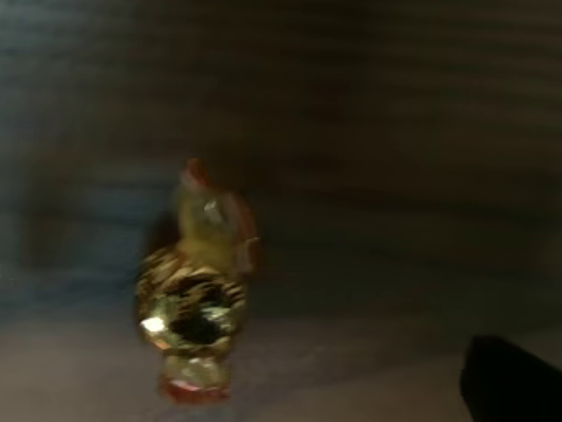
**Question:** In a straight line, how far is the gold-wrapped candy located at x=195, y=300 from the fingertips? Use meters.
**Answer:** 0.009m

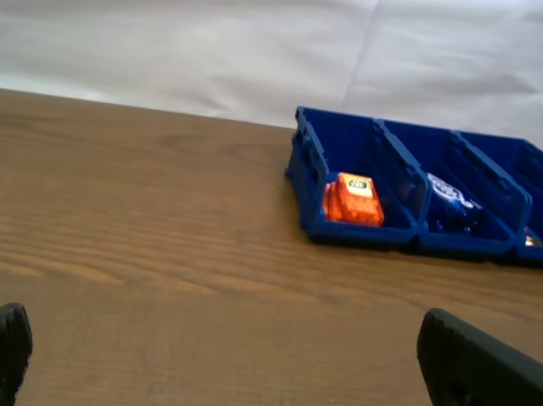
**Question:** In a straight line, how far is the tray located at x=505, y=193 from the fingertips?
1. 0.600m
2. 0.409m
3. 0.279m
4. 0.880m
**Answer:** 2

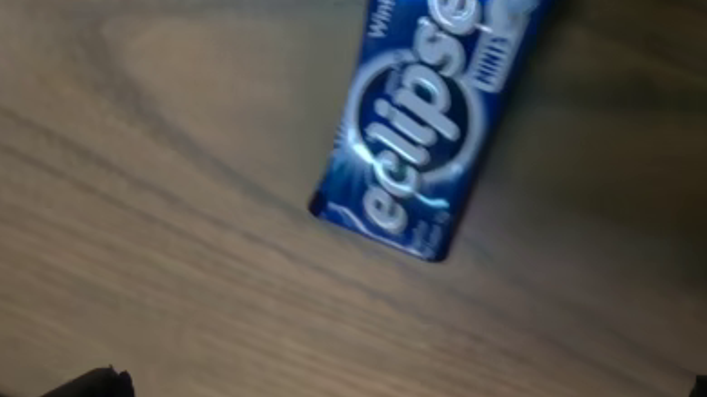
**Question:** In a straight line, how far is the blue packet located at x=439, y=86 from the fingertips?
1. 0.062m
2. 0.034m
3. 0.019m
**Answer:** 1

